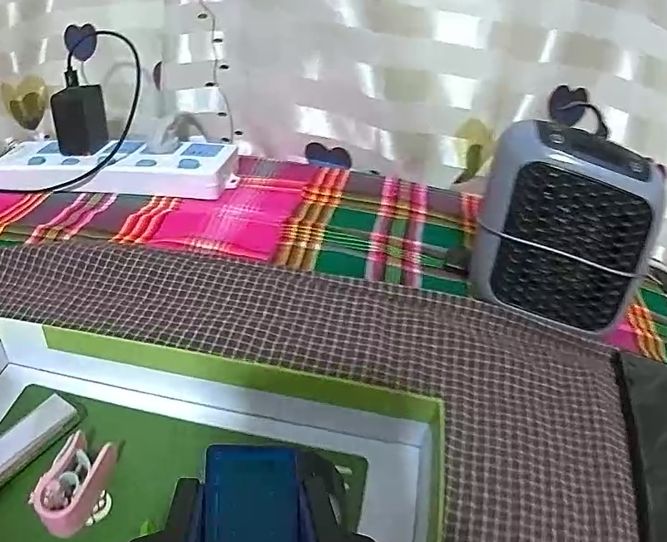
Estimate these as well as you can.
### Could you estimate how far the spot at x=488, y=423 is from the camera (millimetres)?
255

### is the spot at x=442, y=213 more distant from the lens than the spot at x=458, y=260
Yes.

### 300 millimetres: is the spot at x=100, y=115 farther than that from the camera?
Yes.

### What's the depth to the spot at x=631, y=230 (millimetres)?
273

